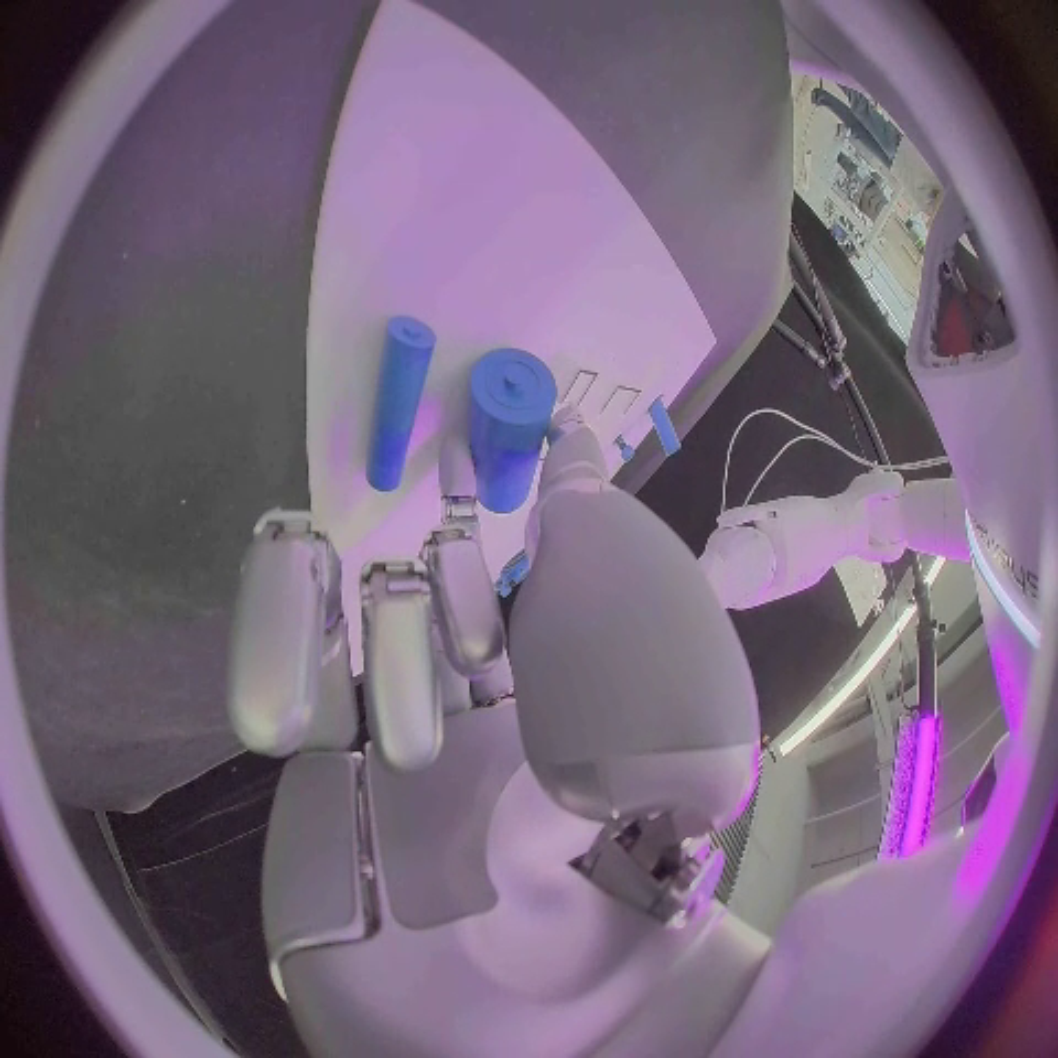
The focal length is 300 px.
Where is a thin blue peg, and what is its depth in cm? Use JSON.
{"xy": [397, 397], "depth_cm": 7.6}
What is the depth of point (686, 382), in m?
0.31
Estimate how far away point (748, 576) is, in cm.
29.8
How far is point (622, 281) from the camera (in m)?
0.12
